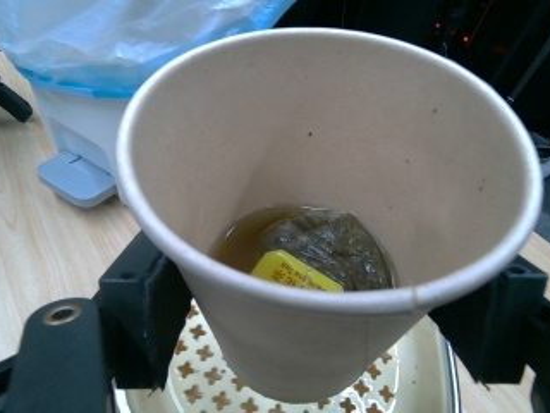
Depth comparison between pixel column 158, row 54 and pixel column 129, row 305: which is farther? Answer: pixel column 158, row 54
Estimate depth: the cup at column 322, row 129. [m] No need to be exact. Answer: 0.11
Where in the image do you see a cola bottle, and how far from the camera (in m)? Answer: no cola bottle visible
